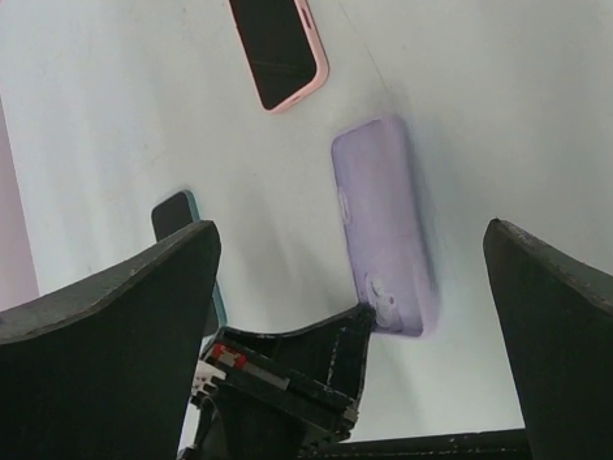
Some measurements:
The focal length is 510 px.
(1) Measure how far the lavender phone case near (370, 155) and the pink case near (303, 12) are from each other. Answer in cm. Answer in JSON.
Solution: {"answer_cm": 13}
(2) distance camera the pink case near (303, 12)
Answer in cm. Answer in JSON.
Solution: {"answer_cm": 40}
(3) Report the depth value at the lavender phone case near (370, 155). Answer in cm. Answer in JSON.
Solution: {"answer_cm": 38}
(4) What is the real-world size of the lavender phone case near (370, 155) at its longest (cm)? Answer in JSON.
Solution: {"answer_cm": 16}
